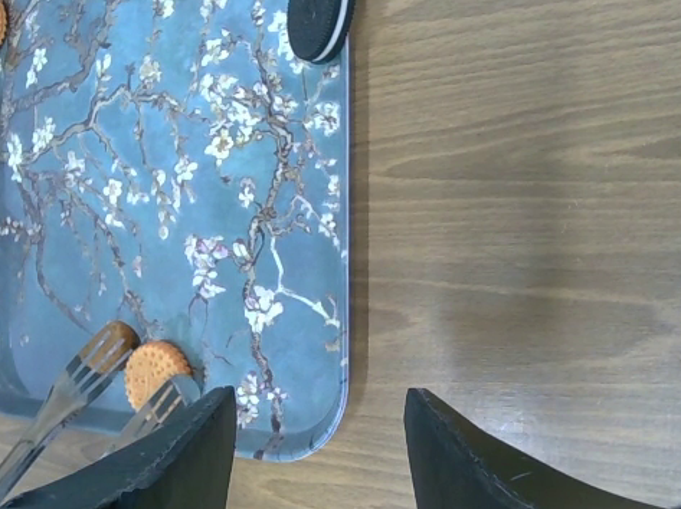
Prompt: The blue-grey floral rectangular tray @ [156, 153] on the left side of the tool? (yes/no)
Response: Yes.

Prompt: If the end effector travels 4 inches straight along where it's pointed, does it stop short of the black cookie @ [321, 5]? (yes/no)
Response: Yes.

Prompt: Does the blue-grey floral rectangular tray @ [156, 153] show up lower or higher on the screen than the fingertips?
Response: Higher.

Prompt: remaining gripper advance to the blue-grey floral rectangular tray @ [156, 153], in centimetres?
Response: Approx. 20.7 centimetres.

